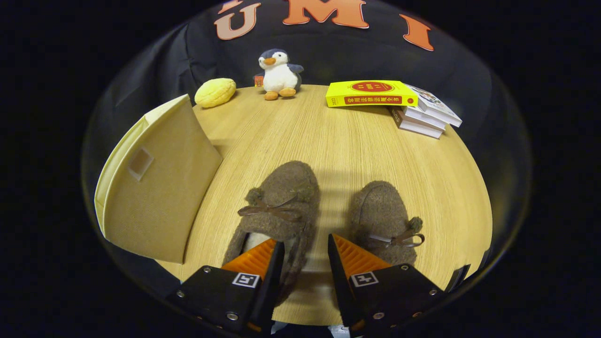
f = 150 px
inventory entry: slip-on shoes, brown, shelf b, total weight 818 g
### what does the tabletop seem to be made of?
light wood or wood veneer

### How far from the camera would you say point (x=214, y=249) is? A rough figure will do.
19 centimeters

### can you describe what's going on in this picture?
a gripper with two orange-tipped jaws is reaching over a light wooden surface with a pair of brown fuzzy shoes on it. around them are a tan box-like item, a yellow rounded object, a toy penguin and a few books. behind it all is dark fabric with big orange letters.

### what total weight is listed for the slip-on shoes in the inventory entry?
818 g

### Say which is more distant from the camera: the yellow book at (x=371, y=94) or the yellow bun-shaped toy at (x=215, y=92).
the yellow bun-shaped toy

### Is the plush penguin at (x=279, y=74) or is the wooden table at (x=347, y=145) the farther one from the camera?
the plush penguin

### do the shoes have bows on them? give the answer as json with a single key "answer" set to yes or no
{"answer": "yes"}

